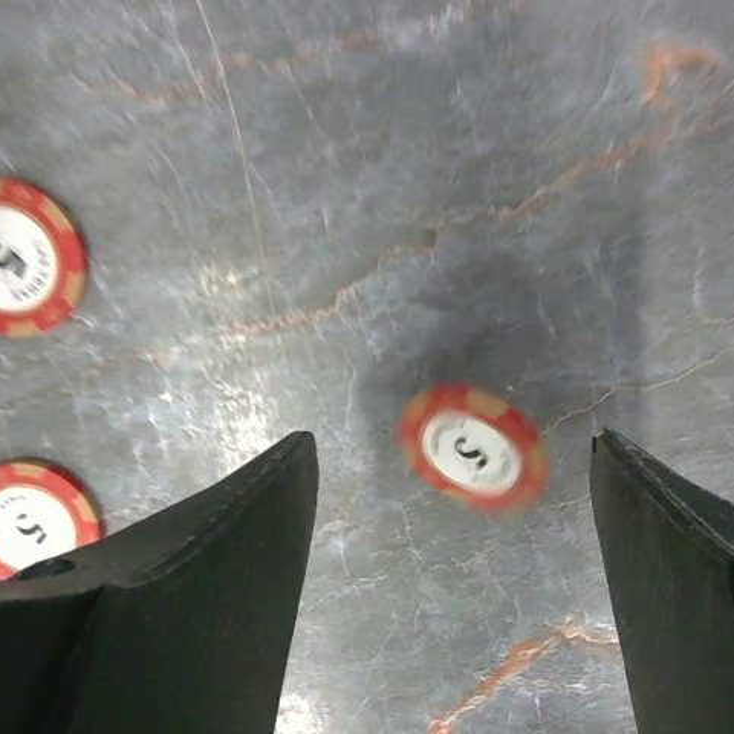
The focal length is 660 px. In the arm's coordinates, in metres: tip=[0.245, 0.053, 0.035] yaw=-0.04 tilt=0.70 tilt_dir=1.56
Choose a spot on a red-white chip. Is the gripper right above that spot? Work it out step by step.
Red-white chip: at (28, 519)
Where the gripper would land: (456, 413)
Offset right in the image ≈ -0.119 m
Offset up in the image ≈ -0.032 m
Image right, in the arm's axes = (cos(yaw), sin(yaw)) = (cos(-0.04), sin(-0.04)) = (0.999, -0.040)
Image up, in the arm's axes = (-sin(yaw), cos(yaw)) = (0.040, 0.999)
Move = offset right × image right + offset up × image up = -0.119 × (0.999, -0.040) + (-0.032) × (0.040, 0.999) = (-0.120, -0.027) m
Goal = tip + move = (0.245, 0.053) + (-0.120, -0.027) = (0.125, 0.026) m
Distance to move = √((-0.120)² + (-0.027)²) = 0.123 m
Lined up (within 0.02 m)? 0.123 ≥ 0.02, so no
